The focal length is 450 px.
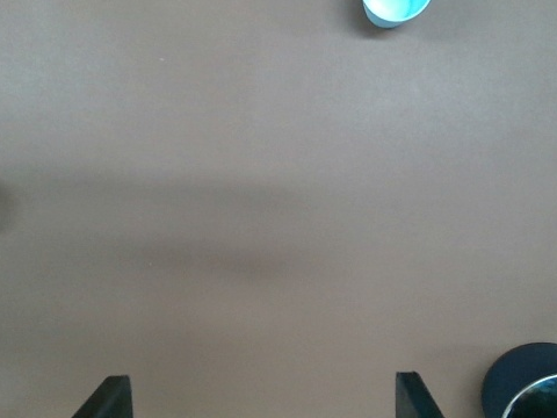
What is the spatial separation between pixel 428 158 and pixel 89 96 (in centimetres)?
45.0

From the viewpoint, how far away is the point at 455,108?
549 mm

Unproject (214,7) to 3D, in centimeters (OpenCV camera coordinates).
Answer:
(-8.0, -25.1, 56.5)

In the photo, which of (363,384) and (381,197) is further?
(363,384)

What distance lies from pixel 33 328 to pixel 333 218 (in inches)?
18.80

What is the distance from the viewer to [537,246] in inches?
22.24

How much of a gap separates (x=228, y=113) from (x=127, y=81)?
14.0 cm

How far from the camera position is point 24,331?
2.232 feet

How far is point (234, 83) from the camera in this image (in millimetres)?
578

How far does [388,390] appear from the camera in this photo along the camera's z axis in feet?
2.052

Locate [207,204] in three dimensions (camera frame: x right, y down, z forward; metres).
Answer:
(-0.096, -0.005, 0.611)

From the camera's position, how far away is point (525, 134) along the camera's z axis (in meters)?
0.543

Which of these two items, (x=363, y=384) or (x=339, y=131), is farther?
(x=363, y=384)

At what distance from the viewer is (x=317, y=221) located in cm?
59.6

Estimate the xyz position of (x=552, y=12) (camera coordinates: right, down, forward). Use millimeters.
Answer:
(323, -232, 515)

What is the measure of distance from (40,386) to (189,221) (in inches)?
14.27

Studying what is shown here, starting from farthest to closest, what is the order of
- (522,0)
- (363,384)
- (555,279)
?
(363,384) > (555,279) > (522,0)

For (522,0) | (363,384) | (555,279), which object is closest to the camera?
(522,0)

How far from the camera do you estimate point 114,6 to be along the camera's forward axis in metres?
0.580

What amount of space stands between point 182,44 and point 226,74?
0.068 meters

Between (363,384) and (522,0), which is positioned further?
(363,384)

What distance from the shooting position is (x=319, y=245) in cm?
60.1

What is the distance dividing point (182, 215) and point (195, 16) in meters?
0.256
